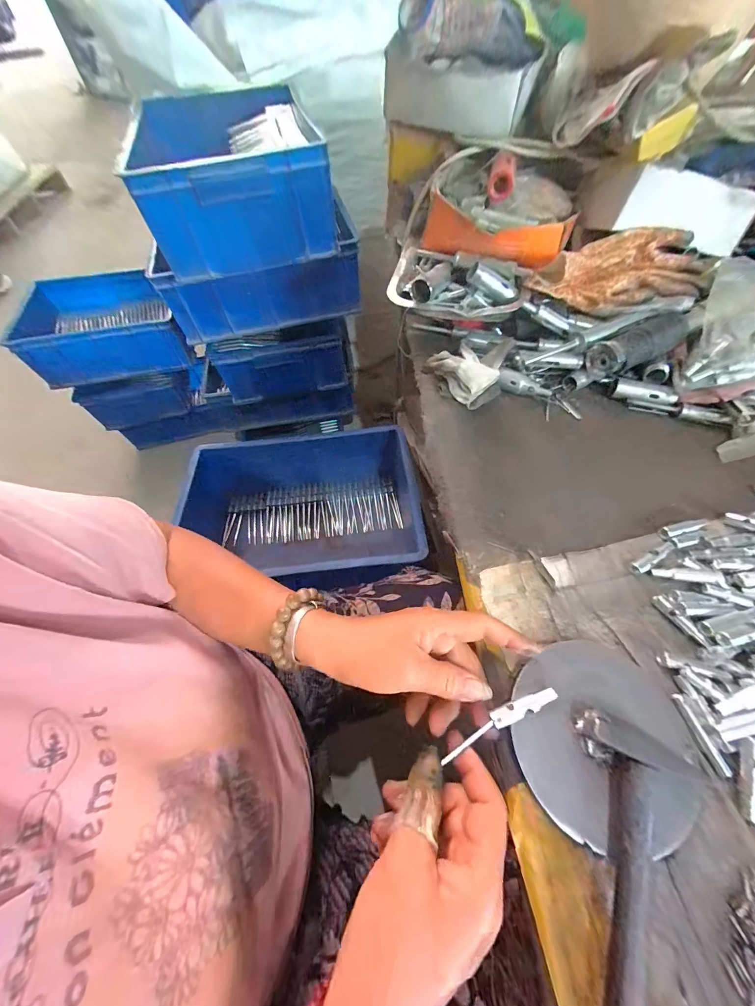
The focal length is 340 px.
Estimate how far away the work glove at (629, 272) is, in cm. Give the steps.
Edges: (529, 290), (694, 255)
Actual span: about 20.5 cm
Span in the image = sqrt((694 - 529)^2 + (290 - 255)^2) = 169 px
Distance from the camera = focal length * actual span / span in the image = 340 * 20.5 / 169 = 41.2 cm
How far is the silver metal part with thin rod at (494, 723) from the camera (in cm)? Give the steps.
Edges: (441, 759), (556, 691)
Actual span: about 9.5 cm
Span in the image = sqrt((556 - 441)^2 + (759 - 691)^2) = 134 px
Distance from the camera = focal length * actual span / span in the image = 340 * 9.5 / 134 = 24.1 cm
